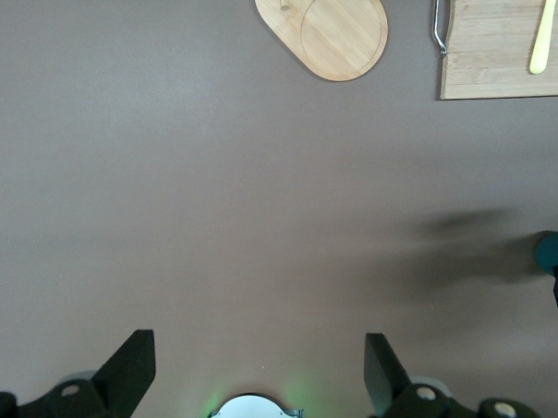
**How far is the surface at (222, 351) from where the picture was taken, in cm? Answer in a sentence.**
The surface at (222, 351) appears at a camera distance of 69.5 centimetres.

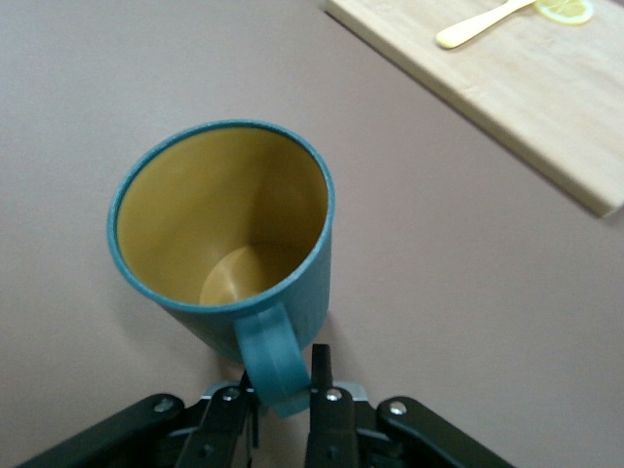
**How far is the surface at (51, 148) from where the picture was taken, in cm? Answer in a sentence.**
The surface at (51, 148) appears at a camera distance of 29.5 centimetres.

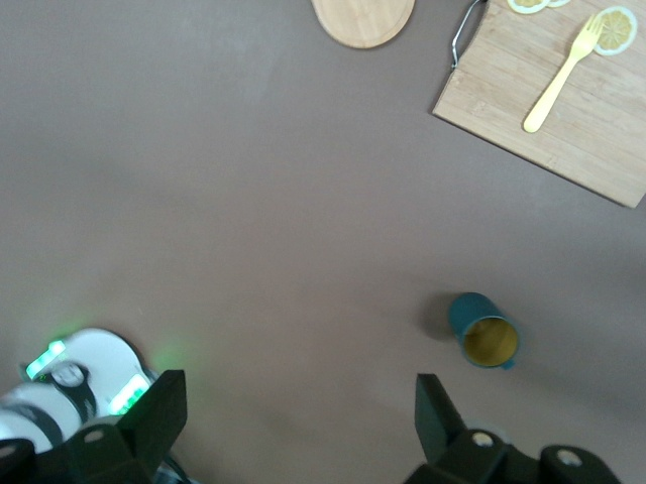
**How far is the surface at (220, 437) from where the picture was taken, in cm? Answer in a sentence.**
The surface at (220, 437) appears at a camera distance of 73.7 centimetres.

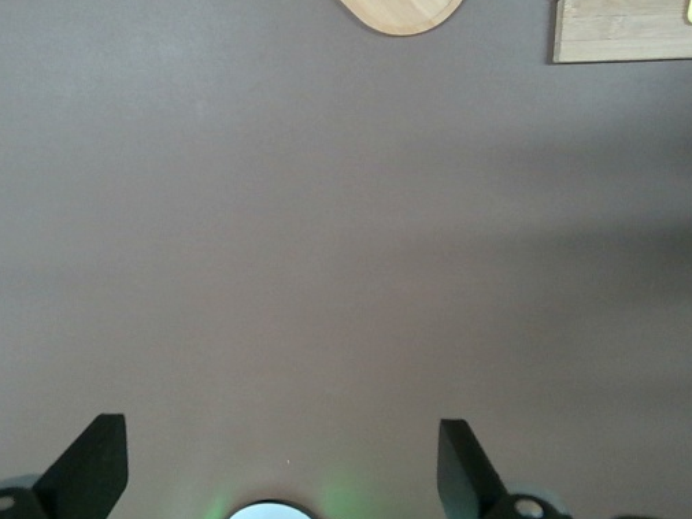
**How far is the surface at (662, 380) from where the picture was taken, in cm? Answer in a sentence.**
The surface at (662, 380) appears at a camera distance of 67.9 centimetres.

